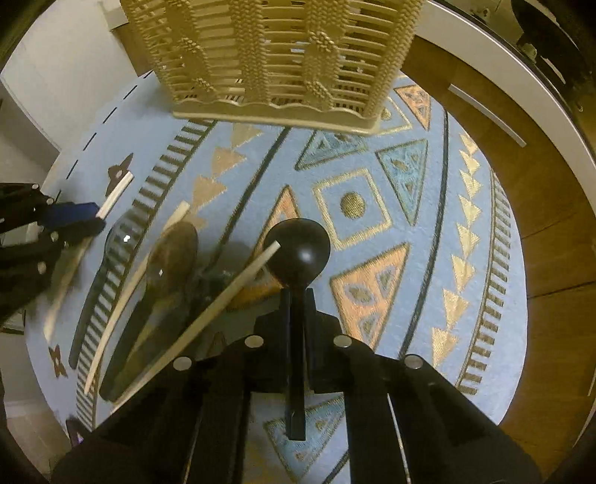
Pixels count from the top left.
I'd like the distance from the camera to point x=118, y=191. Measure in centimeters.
13.9cm
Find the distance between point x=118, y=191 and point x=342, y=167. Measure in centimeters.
17.5cm
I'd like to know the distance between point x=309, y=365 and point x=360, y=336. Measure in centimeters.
6.2cm
